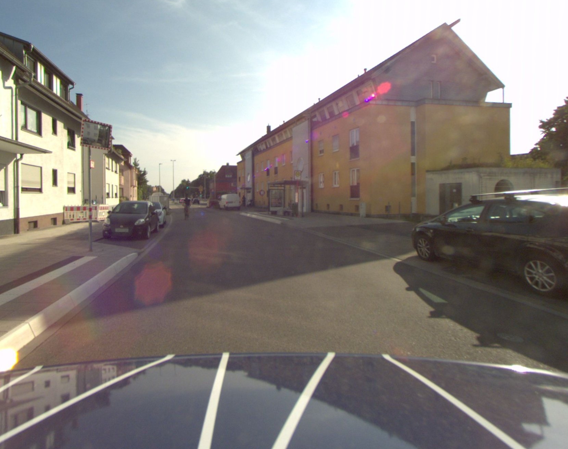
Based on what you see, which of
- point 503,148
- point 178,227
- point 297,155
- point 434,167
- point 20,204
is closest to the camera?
point 20,204

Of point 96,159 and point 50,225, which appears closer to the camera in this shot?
point 50,225

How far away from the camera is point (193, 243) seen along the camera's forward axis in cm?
1108

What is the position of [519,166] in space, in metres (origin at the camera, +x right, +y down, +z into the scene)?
(13.12, -3.44, 20.46)

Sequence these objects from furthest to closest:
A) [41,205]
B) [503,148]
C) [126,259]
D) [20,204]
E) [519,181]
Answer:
[503,148], [519,181], [41,205], [20,204], [126,259]

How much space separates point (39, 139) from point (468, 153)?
25801 millimetres

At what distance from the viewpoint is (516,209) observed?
6.09 metres

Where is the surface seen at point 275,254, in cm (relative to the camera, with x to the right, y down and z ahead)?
(-32, 82, 909)

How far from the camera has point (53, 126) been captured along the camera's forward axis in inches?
567

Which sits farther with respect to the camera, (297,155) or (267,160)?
(267,160)

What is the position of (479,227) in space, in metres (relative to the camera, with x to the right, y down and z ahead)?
(3.49, 0.01, 6.53)

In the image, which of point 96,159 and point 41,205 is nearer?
point 41,205

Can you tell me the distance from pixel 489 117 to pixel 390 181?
27.2 feet

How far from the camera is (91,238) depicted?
11.0 meters

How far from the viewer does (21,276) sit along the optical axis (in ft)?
17.5

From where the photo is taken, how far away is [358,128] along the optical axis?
22.4 meters

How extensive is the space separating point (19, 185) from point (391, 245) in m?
14.7

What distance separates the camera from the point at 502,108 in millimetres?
23856

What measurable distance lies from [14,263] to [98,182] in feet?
70.6

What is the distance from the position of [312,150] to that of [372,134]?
8361mm

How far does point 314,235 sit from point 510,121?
19168 mm

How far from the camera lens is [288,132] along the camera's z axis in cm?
3564

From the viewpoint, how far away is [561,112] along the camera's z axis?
2959cm
